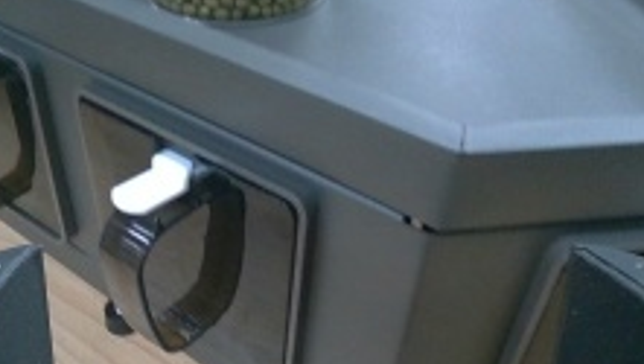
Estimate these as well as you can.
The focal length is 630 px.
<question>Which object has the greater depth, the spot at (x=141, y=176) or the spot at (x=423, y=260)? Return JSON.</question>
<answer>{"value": "spot at (x=141, y=176)"}</answer>
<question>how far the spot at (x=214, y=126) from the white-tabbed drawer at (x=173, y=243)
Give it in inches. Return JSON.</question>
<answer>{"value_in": 1.4}</answer>
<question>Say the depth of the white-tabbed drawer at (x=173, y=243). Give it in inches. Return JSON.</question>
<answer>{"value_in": 6.7}</answer>
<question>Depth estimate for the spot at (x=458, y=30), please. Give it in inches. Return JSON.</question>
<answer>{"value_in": 8.5}</answer>
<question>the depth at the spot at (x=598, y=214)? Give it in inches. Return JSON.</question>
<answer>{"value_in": 5.5}</answer>
